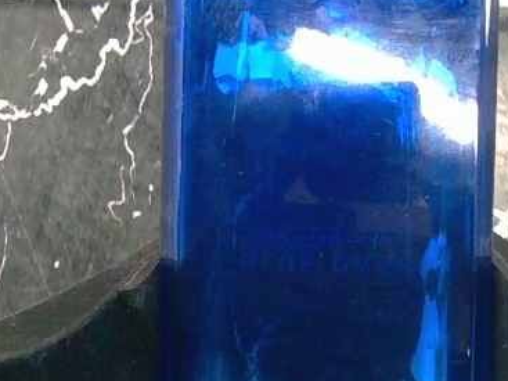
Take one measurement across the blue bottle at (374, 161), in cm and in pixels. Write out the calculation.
Real size ~ 5.8 cm
Opposite edges: (165, 157), (491, 164)
Size in pixels = sqrt((491 - 165)**2 + (164 - 157)**2) = 326 px
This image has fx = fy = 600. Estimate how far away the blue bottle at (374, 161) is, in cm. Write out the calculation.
Depth = focal length * real size / size in pixels = 600 * 5.8 / 326 = 10.7 cm
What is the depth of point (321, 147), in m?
0.103
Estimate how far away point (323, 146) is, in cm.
10.3
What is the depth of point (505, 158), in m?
0.179
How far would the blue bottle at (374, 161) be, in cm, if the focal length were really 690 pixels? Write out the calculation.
Depth = focal length * real size / size in pixels = 690 * 5.8 / 326 = 12.3 cm
